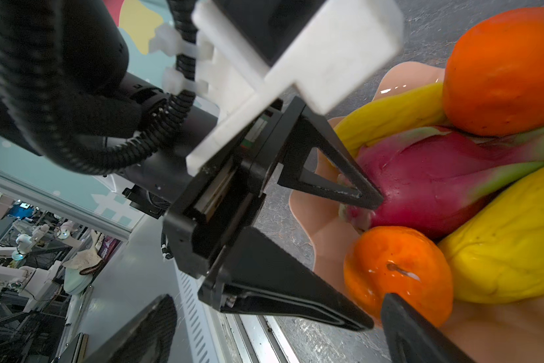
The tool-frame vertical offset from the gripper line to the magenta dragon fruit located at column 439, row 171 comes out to 27 millimetres up.
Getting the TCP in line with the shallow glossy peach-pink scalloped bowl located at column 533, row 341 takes 135 millimetres right and 34 millimetres down.
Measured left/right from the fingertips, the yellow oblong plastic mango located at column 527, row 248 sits 134 millimetres right.
